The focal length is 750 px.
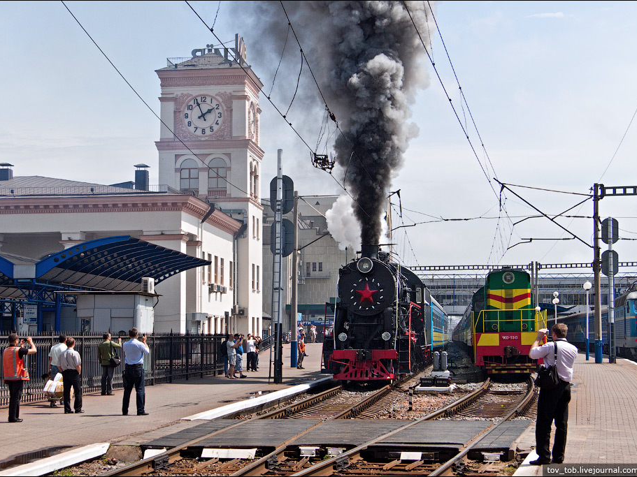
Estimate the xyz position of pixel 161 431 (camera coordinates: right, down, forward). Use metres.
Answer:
(-2.49, 3.07, 11.88)

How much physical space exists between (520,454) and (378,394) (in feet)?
28.2

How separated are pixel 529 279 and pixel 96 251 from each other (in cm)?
1300

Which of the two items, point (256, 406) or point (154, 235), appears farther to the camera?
point (154, 235)

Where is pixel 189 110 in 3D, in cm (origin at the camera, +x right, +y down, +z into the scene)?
(-940, -935, 5459)

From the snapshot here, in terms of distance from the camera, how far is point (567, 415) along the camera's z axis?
27.3 ft

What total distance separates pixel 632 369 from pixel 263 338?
36.0 meters

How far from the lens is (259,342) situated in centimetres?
3987

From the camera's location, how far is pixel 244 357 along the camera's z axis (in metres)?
37.2

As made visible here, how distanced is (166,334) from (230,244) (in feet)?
102

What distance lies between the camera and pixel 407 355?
766 inches

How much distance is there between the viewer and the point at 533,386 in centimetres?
1982

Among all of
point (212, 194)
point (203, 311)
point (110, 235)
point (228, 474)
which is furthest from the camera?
point (212, 194)

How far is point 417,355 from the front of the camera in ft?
74.0

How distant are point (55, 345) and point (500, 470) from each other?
993cm

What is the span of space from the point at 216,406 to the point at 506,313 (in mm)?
10510

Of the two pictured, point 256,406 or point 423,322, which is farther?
point 423,322

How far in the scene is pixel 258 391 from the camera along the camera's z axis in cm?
1872

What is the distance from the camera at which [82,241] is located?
17628 mm

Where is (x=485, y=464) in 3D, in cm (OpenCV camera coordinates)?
(206, 280, 920)

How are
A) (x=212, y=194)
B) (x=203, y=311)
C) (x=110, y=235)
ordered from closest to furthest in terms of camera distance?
(x=110, y=235) < (x=203, y=311) < (x=212, y=194)

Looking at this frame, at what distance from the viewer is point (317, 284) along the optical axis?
7719cm

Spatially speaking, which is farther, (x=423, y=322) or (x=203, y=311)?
(x=203, y=311)
